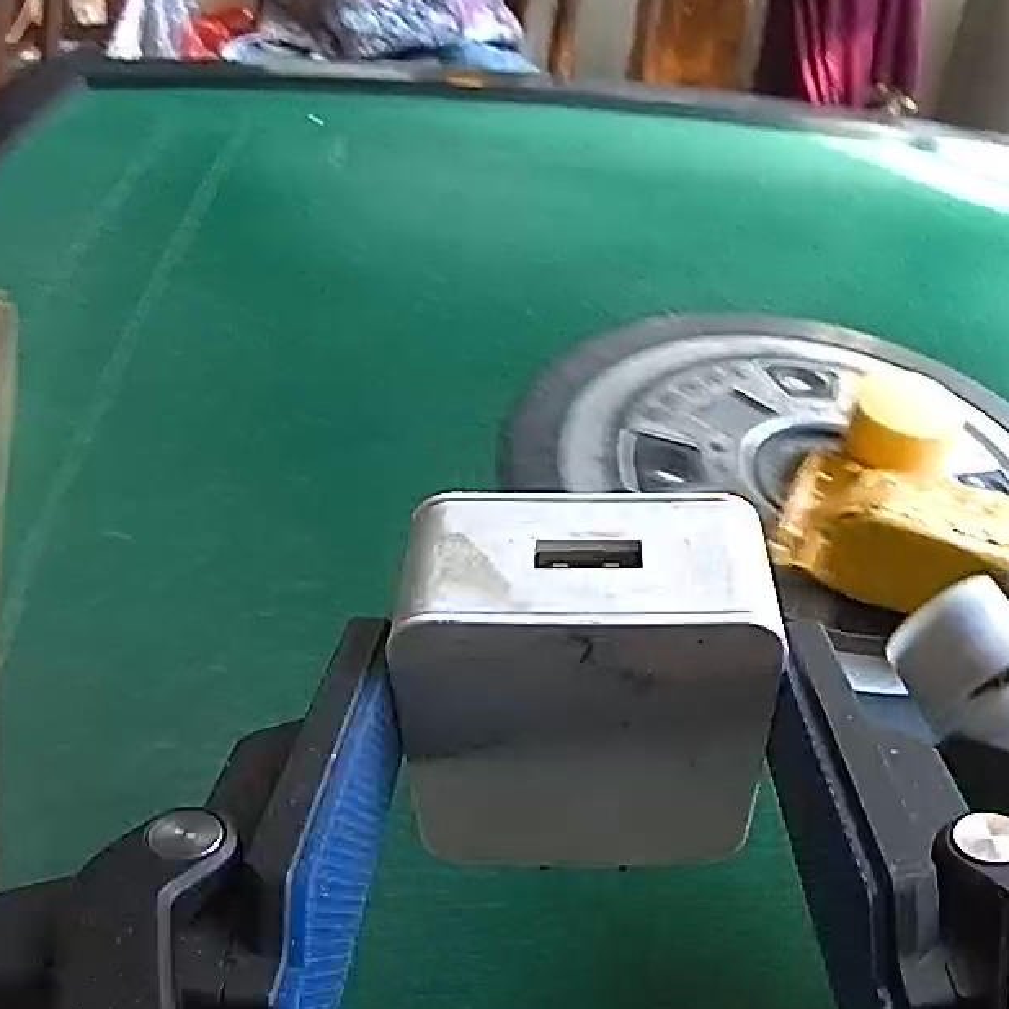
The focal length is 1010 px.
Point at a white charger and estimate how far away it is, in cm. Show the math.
Position in the image: (586, 652)
Edge pixels: (391, 680), (777, 680)
Span in the image = 777 - 391 = 386 px
True span ≈ 4.3 cm
Depth = focal length * true span / span in the image = 1010 * 4.3 / 386 = 11.3 cm
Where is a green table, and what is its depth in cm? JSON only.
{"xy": [431, 325], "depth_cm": 40.2}
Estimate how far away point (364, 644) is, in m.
0.109
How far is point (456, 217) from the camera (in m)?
0.490
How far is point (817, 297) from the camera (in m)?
0.470
